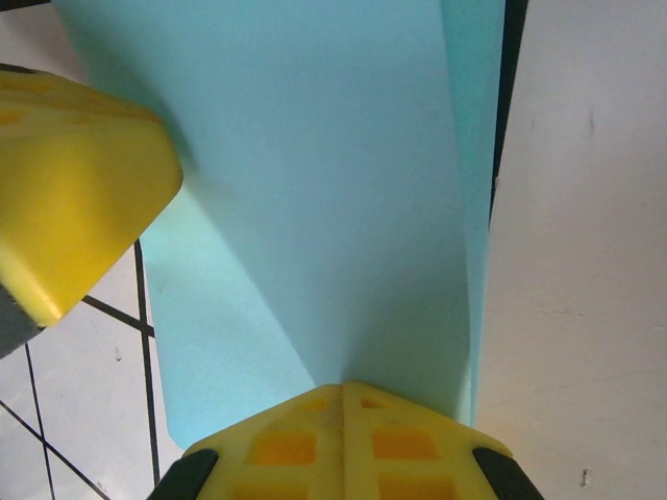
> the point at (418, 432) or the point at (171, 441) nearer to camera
the point at (418, 432)
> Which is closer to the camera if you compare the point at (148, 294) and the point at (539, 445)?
the point at (539, 445)
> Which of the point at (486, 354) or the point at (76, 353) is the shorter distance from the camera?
the point at (486, 354)
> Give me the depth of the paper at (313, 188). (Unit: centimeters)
about 7.9 cm
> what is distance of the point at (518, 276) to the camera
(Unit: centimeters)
about 6.8 cm
